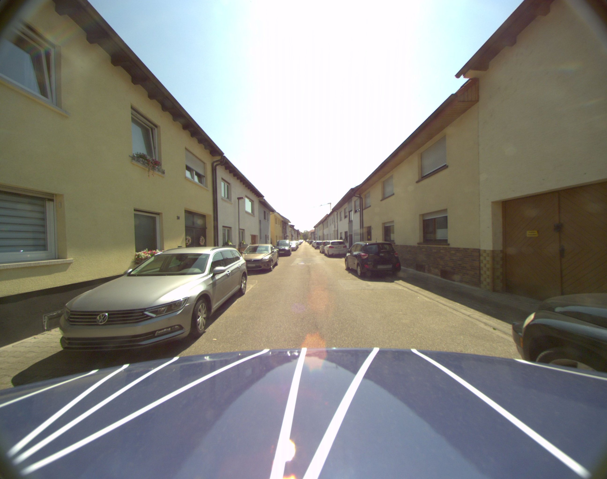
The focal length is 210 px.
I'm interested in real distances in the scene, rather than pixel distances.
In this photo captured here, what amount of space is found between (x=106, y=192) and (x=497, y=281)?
401 inches

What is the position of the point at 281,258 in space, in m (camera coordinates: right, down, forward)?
(-2.23, 1.59, 20.21)

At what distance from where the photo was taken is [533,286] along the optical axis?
5007 millimetres

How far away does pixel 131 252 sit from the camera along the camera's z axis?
5.71m

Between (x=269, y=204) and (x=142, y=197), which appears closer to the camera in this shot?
(x=142, y=197)

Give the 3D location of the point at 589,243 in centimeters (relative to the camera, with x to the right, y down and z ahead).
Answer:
(533, 4, 399)

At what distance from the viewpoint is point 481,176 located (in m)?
6.05

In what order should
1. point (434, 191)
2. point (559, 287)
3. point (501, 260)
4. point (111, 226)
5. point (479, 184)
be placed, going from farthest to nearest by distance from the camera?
point (434, 191), point (479, 184), point (501, 260), point (111, 226), point (559, 287)

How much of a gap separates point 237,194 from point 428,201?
11737 millimetres

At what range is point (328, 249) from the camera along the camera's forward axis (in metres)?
19.8

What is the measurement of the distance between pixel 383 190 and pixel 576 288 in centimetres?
1058

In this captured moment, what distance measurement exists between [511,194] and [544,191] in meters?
0.69

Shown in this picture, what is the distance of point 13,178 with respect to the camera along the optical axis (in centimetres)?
346

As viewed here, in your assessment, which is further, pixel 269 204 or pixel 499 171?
pixel 269 204

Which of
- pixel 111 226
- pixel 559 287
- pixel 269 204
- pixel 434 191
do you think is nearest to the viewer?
pixel 559 287

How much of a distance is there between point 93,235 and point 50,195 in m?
1.07

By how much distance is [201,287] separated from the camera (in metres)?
3.98

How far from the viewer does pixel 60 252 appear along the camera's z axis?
412 centimetres

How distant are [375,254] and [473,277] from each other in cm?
337

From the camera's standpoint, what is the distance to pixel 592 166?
371 cm

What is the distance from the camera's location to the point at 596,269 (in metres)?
3.92

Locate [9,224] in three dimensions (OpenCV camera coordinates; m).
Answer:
(-5.01, -0.30, 3.61)

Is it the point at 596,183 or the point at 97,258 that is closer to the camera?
the point at 596,183
